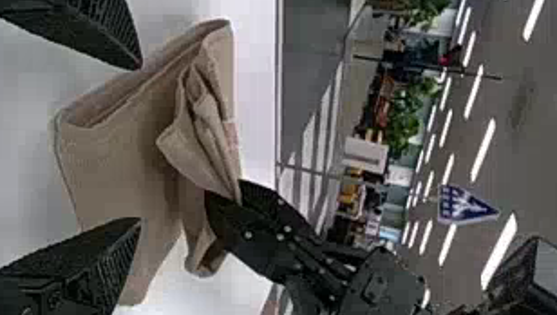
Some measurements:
<question>Quick one: depth of the towel at (129, 163)?</question>
<answer>0.28 m</answer>
<question>Looking at this photo, what's the depth of the spot at (434, 82)?</question>
<answer>10.19 m</answer>
<question>Estimate how far from the lens the spot at (498, 33) is.</question>
<answer>7.38 m</answer>
<question>Tell me the distance from the viewpoint to the spot at (320, 80).</question>
<answer>5.08 m</answer>
<question>Estimate the camera's range to the spot at (313, 22).</question>
<answer>4.16 m</answer>
<question>0.27 m — is the spot at (272, 42) closer than that to the camera? Yes or no?</question>
<answer>No</answer>
<question>Which one is more distant from the lens: the spot at (263, 62) or the spot at (151, 299)?</question>
<answer>The spot at (263, 62)</answer>
<question>Find the real distance, not the image one, between the towel at (129, 163) and the spot at (320, 80).</question>
<answer>4.94 m</answer>
